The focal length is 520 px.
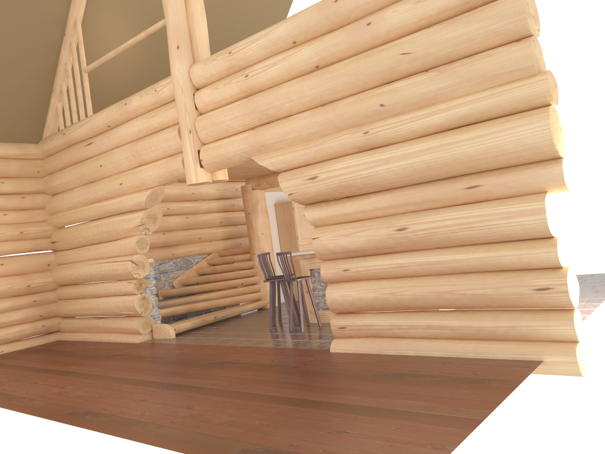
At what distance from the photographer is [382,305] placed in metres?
6.33

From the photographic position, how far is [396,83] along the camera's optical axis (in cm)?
607

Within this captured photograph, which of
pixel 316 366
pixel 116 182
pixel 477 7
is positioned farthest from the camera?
pixel 116 182

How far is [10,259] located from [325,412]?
9195mm

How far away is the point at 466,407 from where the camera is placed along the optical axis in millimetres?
4175

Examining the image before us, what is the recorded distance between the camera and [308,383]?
5484 mm

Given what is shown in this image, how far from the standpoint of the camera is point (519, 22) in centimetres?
514

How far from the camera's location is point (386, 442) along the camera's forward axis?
372 centimetres

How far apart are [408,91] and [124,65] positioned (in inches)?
334

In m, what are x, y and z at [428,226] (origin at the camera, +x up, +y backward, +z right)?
(0.00, -5.84, 1.41)

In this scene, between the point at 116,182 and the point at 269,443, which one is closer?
the point at 269,443

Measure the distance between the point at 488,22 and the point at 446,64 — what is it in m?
0.60

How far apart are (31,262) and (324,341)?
734 centimetres

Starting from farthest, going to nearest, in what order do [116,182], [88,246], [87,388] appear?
[88,246] → [116,182] → [87,388]

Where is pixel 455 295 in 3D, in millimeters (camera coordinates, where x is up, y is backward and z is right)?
(-748, -5691, 1665)

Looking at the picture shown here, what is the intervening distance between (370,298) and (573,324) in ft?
7.35

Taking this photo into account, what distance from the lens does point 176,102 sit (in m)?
8.37

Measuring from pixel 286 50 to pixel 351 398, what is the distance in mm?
4692

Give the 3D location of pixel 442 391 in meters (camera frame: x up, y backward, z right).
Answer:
(-1.46, -4.65, 1.24)

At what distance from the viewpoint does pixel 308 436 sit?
403 cm

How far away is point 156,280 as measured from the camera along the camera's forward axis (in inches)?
455

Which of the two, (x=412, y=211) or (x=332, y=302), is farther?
(x=332, y=302)

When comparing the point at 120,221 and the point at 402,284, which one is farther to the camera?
the point at 120,221
